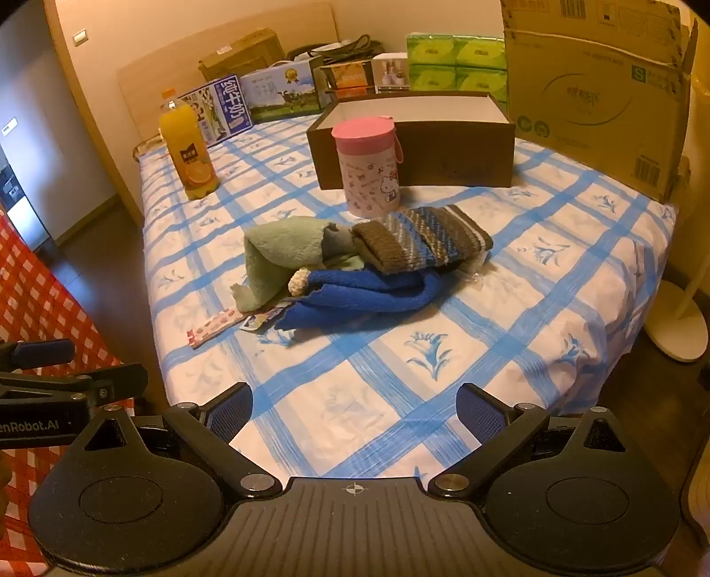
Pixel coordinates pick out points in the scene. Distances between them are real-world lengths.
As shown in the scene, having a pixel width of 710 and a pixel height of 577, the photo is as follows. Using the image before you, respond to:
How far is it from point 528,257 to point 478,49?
54.3cm

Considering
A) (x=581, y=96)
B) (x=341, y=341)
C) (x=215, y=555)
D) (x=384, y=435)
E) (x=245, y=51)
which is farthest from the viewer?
(x=245, y=51)

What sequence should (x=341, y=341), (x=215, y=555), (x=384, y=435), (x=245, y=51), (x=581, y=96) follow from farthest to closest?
(x=245, y=51) > (x=581, y=96) > (x=341, y=341) > (x=384, y=435) > (x=215, y=555)

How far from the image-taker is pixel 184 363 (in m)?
0.343

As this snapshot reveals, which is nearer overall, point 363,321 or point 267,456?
point 267,456

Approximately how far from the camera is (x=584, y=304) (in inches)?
11.61

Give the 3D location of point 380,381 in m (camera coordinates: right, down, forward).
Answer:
(0.026, 0.068, 0.291)

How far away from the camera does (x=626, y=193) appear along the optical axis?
0.414 metres

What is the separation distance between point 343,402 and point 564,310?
24.5 cm

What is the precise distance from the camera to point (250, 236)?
0.316 m

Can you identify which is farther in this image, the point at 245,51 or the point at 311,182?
the point at 245,51

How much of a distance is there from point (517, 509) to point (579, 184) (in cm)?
60.3

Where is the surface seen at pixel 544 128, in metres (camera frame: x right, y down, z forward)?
(0.403, -0.371, 0.535)

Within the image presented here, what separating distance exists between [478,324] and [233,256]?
348mm

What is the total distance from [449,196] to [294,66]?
2.499 feet

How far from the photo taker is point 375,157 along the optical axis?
1.331ft

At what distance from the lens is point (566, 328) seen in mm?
281

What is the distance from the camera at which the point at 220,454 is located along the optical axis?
65 millimetres

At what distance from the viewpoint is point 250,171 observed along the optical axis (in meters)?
0.687

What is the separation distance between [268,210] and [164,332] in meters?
0.274

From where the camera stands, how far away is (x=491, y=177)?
466 millimetres

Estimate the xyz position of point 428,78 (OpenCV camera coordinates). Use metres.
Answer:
(0.185, -0.551, 0.650)

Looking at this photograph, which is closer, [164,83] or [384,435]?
[384,435]
